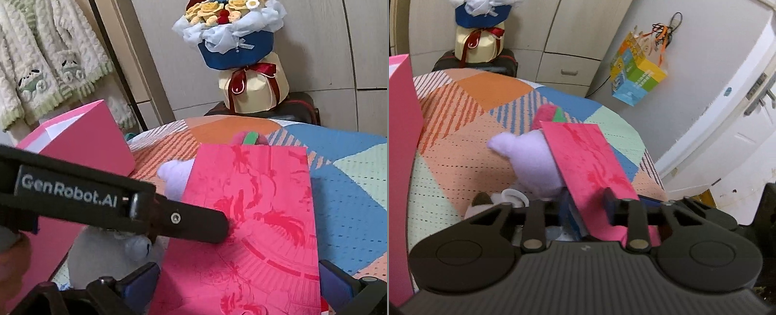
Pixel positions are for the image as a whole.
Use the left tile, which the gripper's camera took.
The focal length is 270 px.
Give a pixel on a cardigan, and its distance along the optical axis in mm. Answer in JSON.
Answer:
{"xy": [37, 50], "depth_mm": 940}

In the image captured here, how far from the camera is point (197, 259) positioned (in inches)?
5.12

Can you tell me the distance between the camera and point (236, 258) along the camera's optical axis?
12.6 cm

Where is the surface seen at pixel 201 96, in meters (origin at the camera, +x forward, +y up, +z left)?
(1.047, 0.237, -0.024)

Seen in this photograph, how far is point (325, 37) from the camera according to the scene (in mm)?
733

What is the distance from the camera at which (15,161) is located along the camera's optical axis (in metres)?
0.071

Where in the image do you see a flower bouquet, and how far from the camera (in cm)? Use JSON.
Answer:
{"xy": [235, 28], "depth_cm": 59.0}

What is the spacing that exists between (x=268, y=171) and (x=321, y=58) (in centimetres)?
78.6

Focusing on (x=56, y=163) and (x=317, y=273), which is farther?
(x=317, y=273)

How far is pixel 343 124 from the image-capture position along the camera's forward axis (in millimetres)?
865

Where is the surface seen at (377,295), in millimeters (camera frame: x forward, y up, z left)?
(63, -41, -57)

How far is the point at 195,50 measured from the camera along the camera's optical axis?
0.949 meters

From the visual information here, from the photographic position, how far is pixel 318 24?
719 millimetres

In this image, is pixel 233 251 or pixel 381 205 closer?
pixel 233 251

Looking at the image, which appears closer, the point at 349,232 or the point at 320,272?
the point at 320,272

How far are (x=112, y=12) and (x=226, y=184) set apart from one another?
122.3cm

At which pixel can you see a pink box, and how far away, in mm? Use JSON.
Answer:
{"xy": [85, 142], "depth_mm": 326}

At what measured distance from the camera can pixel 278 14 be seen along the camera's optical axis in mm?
584

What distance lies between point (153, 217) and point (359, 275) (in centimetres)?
14.9

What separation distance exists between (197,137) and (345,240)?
288mm
